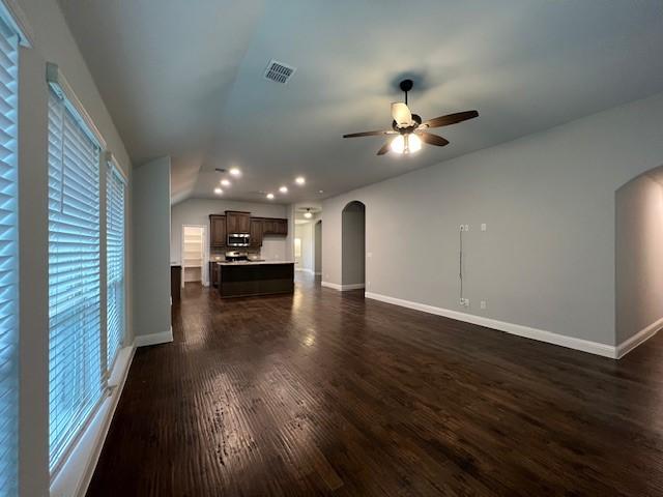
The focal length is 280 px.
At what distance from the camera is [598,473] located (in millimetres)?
1644

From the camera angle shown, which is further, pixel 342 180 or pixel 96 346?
pixel 342 180

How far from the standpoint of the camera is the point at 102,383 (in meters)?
2.09

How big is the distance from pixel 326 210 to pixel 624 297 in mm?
6790

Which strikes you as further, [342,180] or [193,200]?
[193,200]

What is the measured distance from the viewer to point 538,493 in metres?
1.51

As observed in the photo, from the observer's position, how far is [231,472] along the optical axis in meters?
1.64

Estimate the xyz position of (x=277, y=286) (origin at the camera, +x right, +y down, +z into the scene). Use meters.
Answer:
(-1.50, 1.05, 7.67)

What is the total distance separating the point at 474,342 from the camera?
12.5 feet

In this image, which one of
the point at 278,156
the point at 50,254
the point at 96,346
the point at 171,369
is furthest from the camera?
the point at 278,156

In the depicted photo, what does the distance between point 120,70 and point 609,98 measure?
4567mm

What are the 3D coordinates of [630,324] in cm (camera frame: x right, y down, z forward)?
(382, 97, 355)

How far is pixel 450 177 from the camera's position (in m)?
5.04

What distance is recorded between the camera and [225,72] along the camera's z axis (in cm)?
226

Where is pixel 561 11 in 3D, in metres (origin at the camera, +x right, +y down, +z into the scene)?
(1.55, -1.59, 1.86)

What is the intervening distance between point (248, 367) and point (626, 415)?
3392 millimetres

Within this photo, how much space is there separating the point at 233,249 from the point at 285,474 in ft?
28.7

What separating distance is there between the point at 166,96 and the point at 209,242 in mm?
7535

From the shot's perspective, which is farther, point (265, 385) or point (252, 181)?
point (252, 181)

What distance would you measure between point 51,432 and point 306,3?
2756 mm

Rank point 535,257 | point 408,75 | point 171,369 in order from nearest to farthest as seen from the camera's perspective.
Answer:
1. point 408,75
2. point 171,369
3. point 535,257

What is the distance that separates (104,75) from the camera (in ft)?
6.20

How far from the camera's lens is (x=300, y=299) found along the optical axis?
22.7ft
